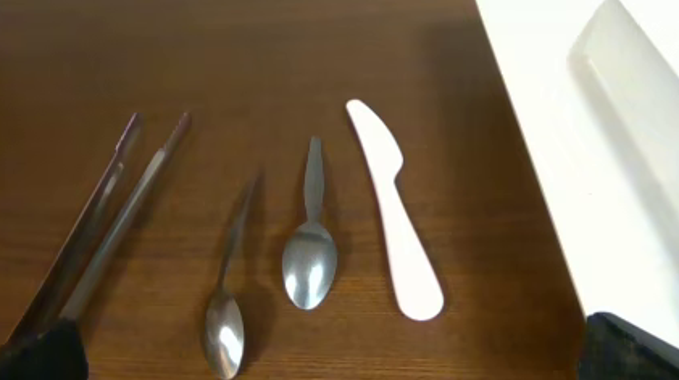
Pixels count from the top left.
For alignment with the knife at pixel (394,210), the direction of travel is right.
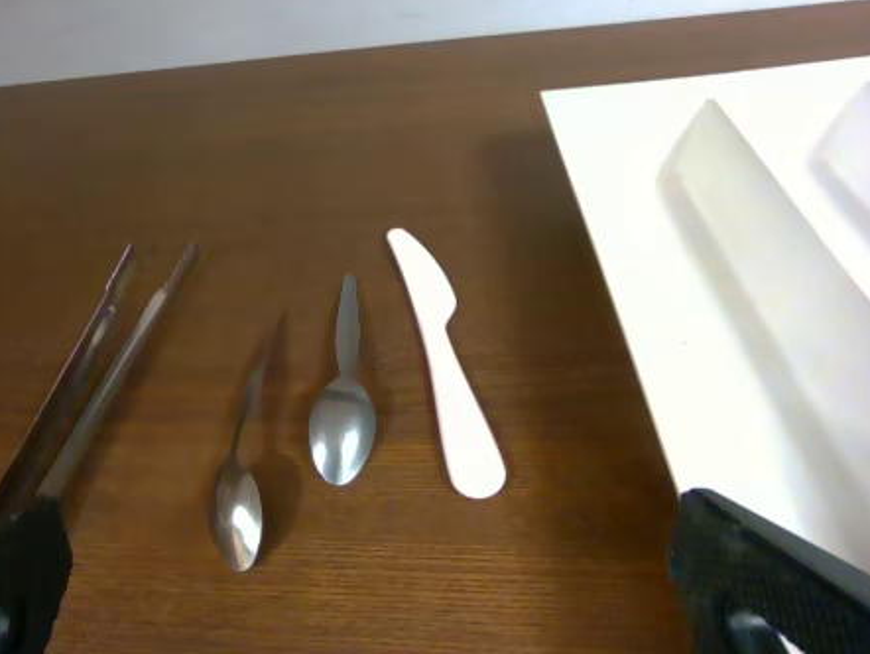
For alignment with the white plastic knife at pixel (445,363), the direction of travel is right.
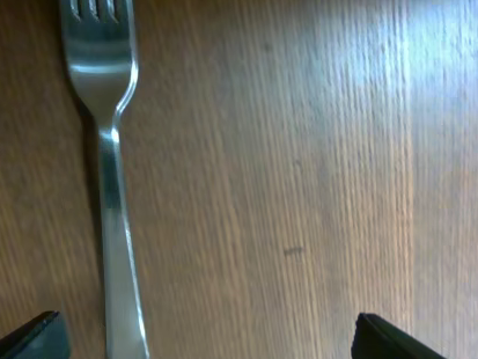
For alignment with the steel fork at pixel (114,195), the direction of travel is left.
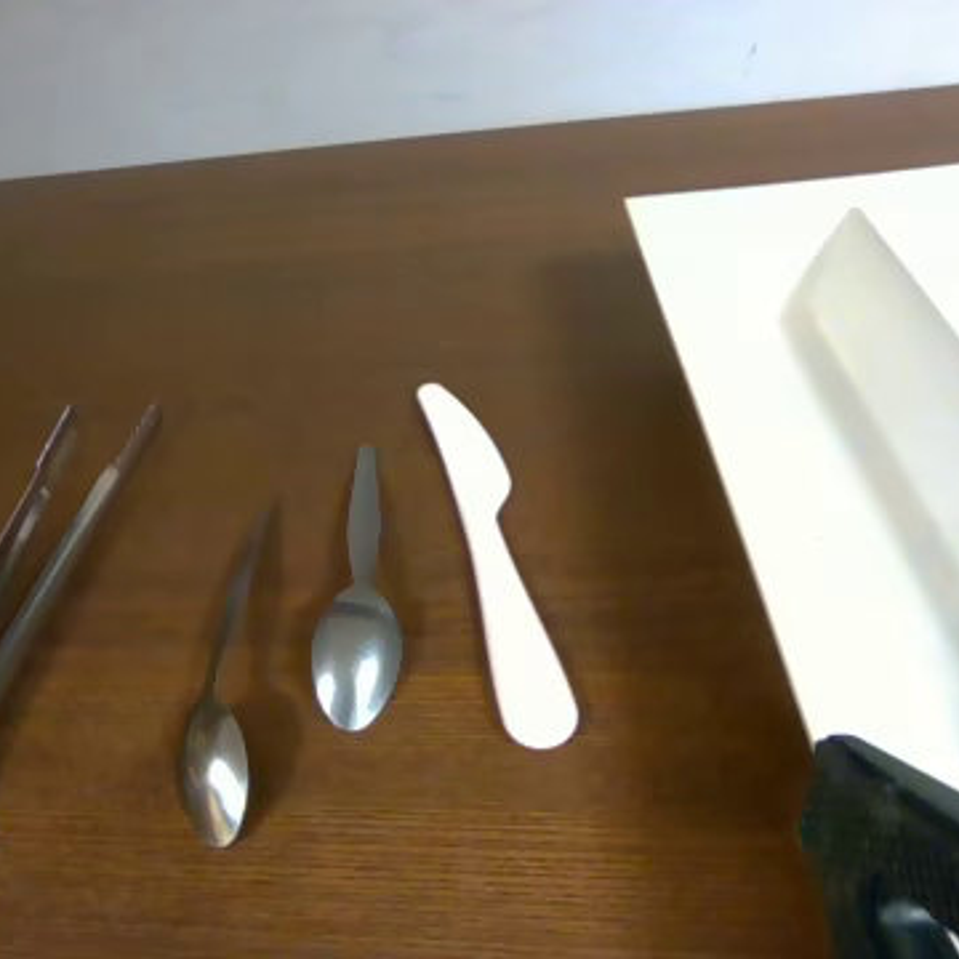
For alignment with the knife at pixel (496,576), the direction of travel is right.
